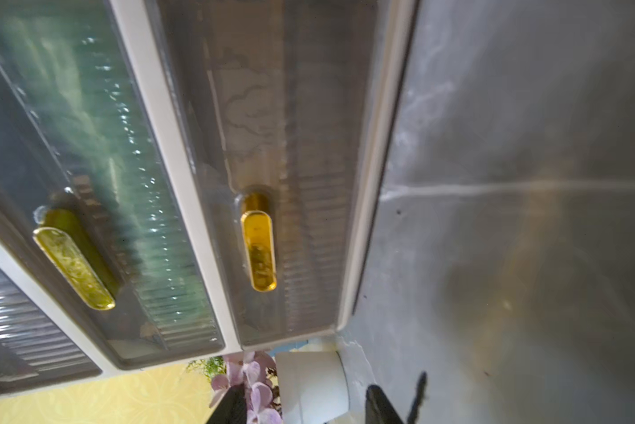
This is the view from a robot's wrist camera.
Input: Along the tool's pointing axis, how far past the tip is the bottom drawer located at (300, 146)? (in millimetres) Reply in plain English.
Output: The fingertips would draw even with the bottom drawer located at (300, 146) after a forward move of 54 mm.
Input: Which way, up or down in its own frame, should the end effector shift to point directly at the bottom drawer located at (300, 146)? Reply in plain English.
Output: In the gripper's own frame, pointing straight at the bottom drawer located at (300, 146) requires the gripper to move up.
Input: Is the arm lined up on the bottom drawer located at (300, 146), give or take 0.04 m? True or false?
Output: False.
